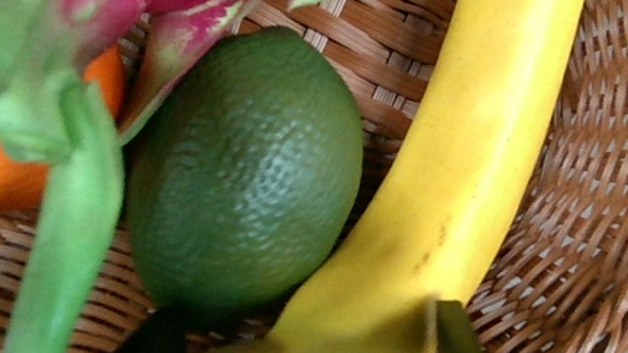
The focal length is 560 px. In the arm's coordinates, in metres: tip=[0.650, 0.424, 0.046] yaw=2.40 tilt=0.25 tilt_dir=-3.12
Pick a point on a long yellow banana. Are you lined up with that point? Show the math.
Long yellow banana: at (350, 339)
Spot straight below the gripper: (309, 321)
Error right in the image ≈ 0.007 m
Error up in the image ≈ 0.003 m
Image right, in the arm's axes = (cos(yaw), sin(yaw)) = (cos(2.40), sin(2.40)) = (-0.737, 0.675)
Image up, in the arm's axes = (-sin(yaw), cos(yaw)) = (-0.675, -0.737)
Move = error right × image right + error up × image up = 0.007 × (-0.737, 0.675) + 0.003 × (-0.675, -0.737) = (-0.007, 0.003) m
New position = tip + move = (0.650, 0.424) + (-0.007, 0.003) = (0.643, 0.427) m
Distance to move = √((-0.007)² + 0.003²) = 0.008 m
Lined up (within 0.02 m)? 0.008 < 0.02, so yes
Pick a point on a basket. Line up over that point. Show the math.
Basket: at (624, 198)
Spot straight below the gripper: (309, 321)
Error right in the image ≈ 0.099 m
Error up in the image ≈ 0.032 m
Image right, in the arm's axes = (cos(yaw), sin(yaw)) = (cos(2.40), sin(2.40)) = (-0.737, 0.675)
Image up, in the arm's axes = (-sin(yaw), cos(yaw)) = (-0.675, -0.737)
Move = error right × image right + error up × image up = 0.099 × (-0.737, 0.675) + 0.032 × (-0.675, -0.737) = (-0.095, 0.043) m
New position = tip + move = (0.650, 0.424) + (-0.095, 0.043) = (0.555, 0.467) m
Distance to move = √((-0.095)² + 0.043²) = 0.104 m
Lined up before moving (within 0.02 m)? 0.104 ≥ 0.02, so no
